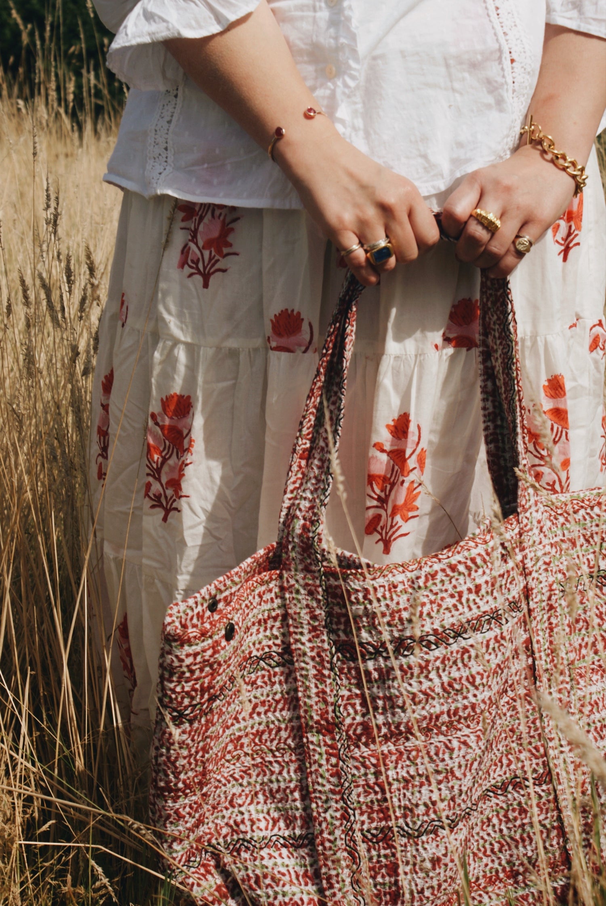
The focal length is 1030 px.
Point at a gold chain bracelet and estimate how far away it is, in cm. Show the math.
Pixel: (555, 155)
Endpoints: (527, 125), (585, 185)
Size in pixels = sqrt((585 - 527)^2 + (185 - 125)^2) = 83 px
Actual size ≈ 6.5 cm
Distance = focal length * actual size / size in pixels = 1030 * 6.5 / 83 = 80.7 cm
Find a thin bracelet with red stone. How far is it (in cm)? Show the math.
Pixel: (283, 130)
Endpoints: (267, 148), (320, 110)
Size in pixels = sqrt((320 - 267)^2 + (148 - 110)^2) = 65 px
Actual size ≈ 4.8 cm
Distance = focal length * actual size / size in pixels = 1030 * 4.8 / 65 = 76.1 cm
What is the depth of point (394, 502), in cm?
85.2
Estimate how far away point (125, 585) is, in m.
0.984
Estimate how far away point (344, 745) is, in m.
0.783
